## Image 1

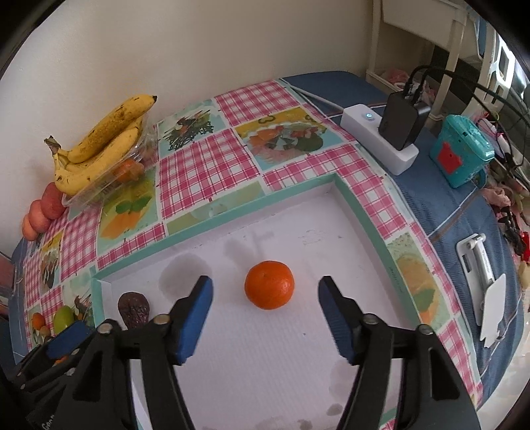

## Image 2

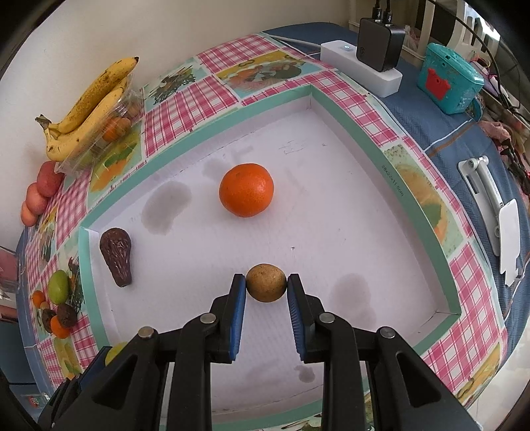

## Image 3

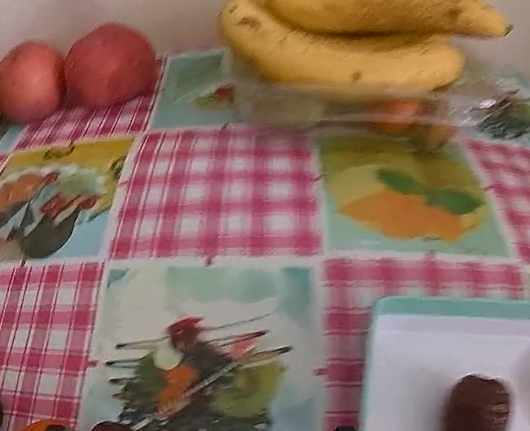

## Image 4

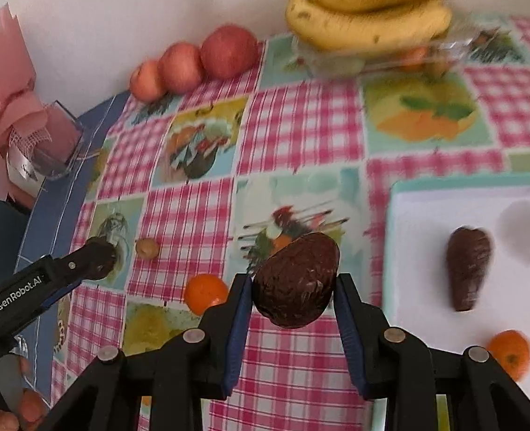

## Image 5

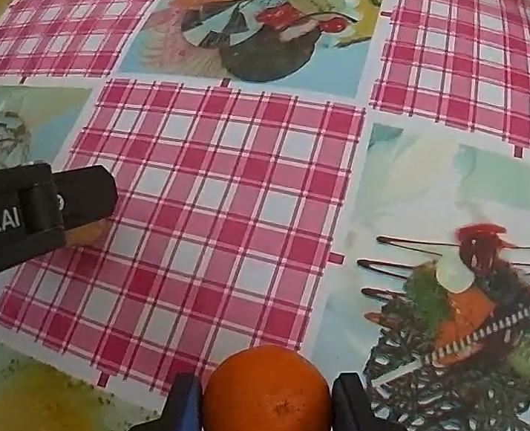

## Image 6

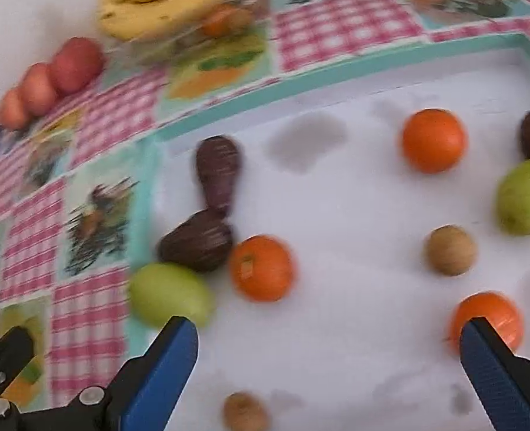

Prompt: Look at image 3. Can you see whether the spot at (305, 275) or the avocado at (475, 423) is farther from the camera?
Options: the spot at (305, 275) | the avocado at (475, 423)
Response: the spot at (305, 275)

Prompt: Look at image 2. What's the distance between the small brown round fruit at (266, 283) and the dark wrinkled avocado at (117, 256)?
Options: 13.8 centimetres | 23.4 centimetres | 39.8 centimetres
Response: 13.8 centimetres

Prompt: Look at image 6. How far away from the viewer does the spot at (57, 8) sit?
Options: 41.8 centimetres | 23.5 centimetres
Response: 41.8 centimetres

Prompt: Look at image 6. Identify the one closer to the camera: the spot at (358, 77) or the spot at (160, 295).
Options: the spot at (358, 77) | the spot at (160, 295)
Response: the spot at (160, 295)

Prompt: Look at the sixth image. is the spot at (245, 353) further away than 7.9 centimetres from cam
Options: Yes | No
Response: Yes

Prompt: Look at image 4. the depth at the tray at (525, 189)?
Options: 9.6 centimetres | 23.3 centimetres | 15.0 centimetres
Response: 15.0 centimetres

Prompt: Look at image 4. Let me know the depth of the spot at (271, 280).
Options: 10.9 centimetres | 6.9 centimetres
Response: 10.9 centimetres

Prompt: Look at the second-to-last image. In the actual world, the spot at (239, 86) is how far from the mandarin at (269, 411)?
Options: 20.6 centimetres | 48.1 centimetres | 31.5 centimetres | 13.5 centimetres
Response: 13.5 centimetres

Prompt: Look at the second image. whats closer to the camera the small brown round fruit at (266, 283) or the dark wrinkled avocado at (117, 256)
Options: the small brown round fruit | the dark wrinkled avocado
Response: the small brown round fruit

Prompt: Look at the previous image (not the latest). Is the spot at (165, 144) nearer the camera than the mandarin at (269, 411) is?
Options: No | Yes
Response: No

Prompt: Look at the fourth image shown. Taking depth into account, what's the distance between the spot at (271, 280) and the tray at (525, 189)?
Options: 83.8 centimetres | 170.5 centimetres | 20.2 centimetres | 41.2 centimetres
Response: 20.2 centimetres

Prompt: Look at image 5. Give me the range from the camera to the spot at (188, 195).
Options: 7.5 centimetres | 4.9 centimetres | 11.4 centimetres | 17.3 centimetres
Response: 17.3 centimetres

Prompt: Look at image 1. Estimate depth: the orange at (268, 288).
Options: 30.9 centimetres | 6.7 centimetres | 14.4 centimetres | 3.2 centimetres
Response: 14.4 centimetres

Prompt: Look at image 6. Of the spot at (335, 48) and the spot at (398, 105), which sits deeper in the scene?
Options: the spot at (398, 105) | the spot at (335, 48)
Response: the spot at (335, 48)

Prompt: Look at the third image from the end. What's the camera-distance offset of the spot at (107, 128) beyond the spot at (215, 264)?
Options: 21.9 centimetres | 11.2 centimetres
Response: 21.9 centimetres

